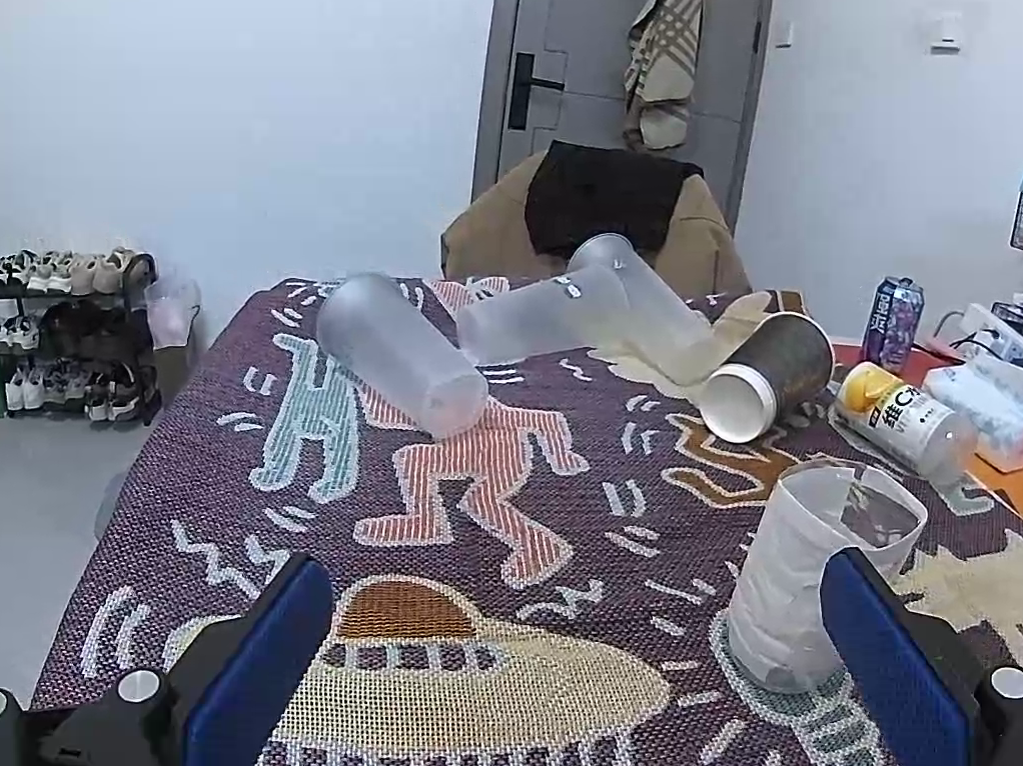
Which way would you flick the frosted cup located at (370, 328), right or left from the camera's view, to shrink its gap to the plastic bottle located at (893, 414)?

right

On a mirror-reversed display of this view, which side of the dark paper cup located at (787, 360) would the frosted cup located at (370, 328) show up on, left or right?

right

